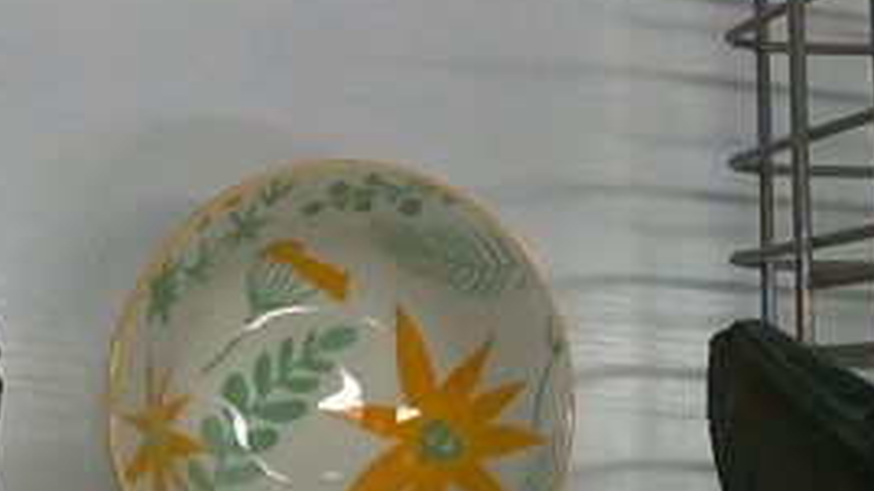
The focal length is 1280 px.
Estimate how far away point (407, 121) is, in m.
0.390
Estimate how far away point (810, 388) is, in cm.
11.6
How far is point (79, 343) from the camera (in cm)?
35.1
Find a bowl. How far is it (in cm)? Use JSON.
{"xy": [342, 356], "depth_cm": 36.4}
